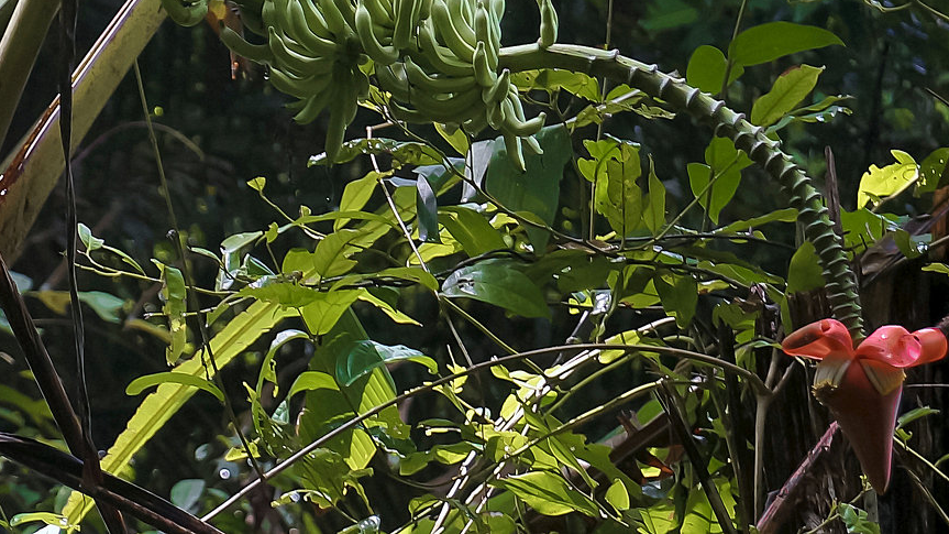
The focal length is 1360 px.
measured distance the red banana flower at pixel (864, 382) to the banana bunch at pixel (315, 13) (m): 0.67
